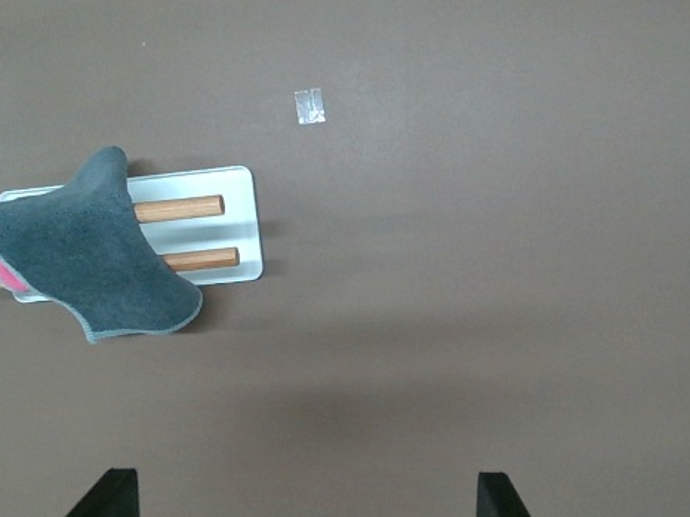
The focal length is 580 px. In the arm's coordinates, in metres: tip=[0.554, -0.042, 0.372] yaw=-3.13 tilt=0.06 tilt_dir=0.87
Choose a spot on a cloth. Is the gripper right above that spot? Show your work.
Cloth: pixel (70, 243)
Going straight down, the gripper lands at: (352, 277)
Offset right in the picture ≈ -0.197 m
Offset up in the picture ≈ 0.048 m
Picture right, in the arm's axes = (cos(yaw), sin(yaw)) = (cos(-3.13), sin(-3.13)) = (-1.000, -0.012)
Picture up, in the arm's axes = (-sin(yaw), cos(yaw)) = (0.012, -1.000)
Move = offset right * picture right + offset up * picture up = -0.197 * (-1.000, -0.012) + 0.048 * (0.012, -1.000) = (0.198, -0.046) m
Goal = tip + move = (0.554, -0.042) + (0.198, -0.046) = (0.752, -0.088) m
Distance to move = sqrt(0.198^2 + (-0.046)^2) = 0.203 m
Lined up (within 0.02 m)? 0.203 >= 0.02, so no
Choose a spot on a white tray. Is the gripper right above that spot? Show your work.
White tray: pixel (234, 228)
Going straight down, the gripper lands at: (352, 277)
Offset right in the picture ≈ -0.108 m
Offset up in the picture ≈ 0.047 m
Picture right, in the arm's axes = (cos(yaw), sin(yaw)) = (cos(-3.13), sin(-3.13)) = (-1.000, -0.012)
Picture up, in the arm's axes = (-sin(yaw), cos(yaw)) = (0.012, -1.000)
Move = offset right * picture right + offset up * picture up = -0.108 * (-1.000, -0.012) + 0.047 * (0.012, -1.000) = (0.109, -0.046) m
Goal = tip + move = (0.554, -0.042) + (0.109, -0.046) = (0.663, -0.088) m
Distance to move = sqrt(0.109^2 + (-0.046)^2) = 0.118 m
Lined up (within 0.02 m)? 0.118 >= 0.02, so no
